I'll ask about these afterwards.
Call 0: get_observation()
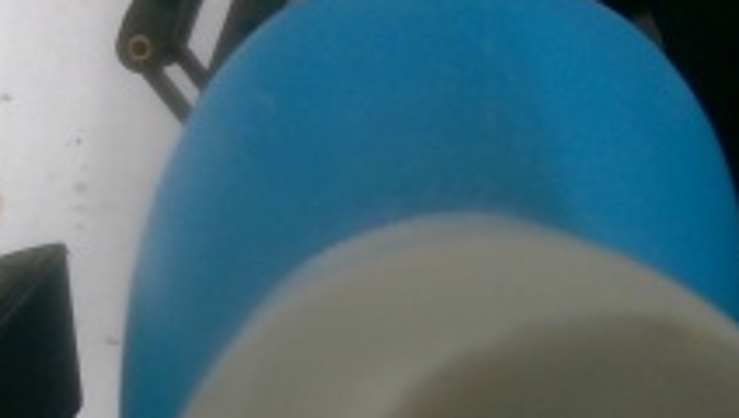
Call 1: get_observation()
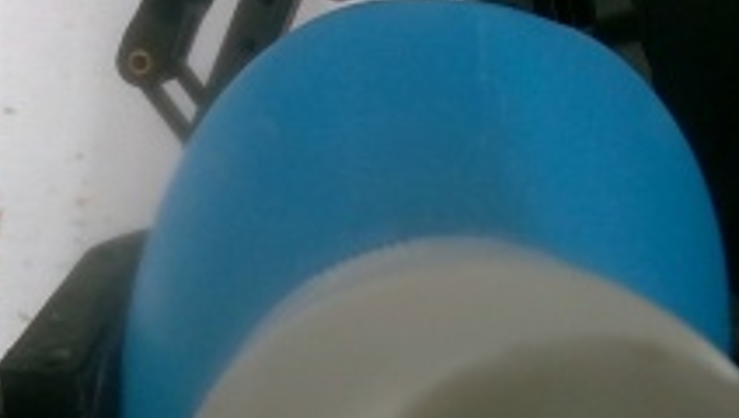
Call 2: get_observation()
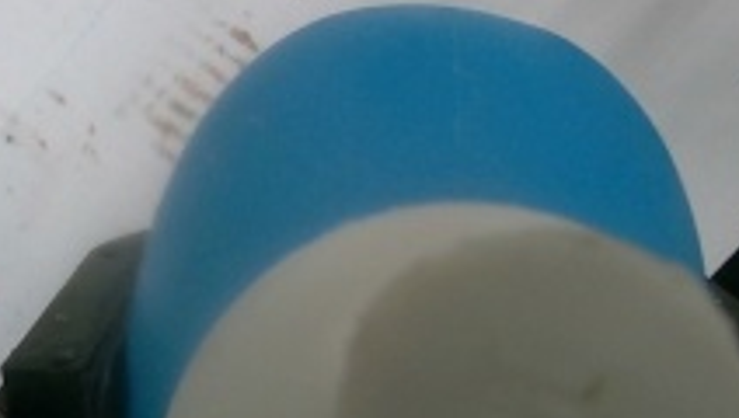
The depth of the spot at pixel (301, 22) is 364 millimeters.
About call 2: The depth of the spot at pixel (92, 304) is 84 millimeters.
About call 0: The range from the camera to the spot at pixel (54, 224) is 359 millimeters.
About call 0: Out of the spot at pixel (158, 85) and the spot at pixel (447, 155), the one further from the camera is the spot at pixel (158, 85).
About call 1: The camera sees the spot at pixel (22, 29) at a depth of 363 millimeters.
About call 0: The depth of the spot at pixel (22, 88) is 358 millimeters.
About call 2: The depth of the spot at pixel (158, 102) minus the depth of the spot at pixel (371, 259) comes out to 302 millimeters.
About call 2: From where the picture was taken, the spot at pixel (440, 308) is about 58 millimeters away.
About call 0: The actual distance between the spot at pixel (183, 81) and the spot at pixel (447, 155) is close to 103 millimeters.
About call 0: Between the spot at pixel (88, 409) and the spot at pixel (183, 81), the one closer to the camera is the spot at pixel (183, 81).
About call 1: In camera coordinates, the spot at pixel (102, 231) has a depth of 364 millimeters.
